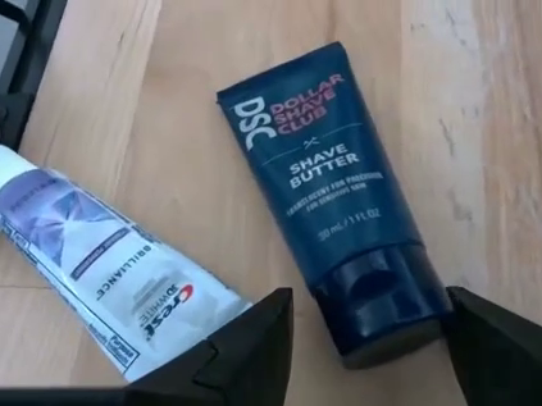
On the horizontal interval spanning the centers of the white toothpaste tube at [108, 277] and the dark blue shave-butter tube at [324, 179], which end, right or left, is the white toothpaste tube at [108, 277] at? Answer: Left.
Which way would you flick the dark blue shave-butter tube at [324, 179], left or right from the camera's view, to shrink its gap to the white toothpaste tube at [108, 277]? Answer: Left.
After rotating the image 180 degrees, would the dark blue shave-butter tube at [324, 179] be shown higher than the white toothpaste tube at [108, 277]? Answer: No.
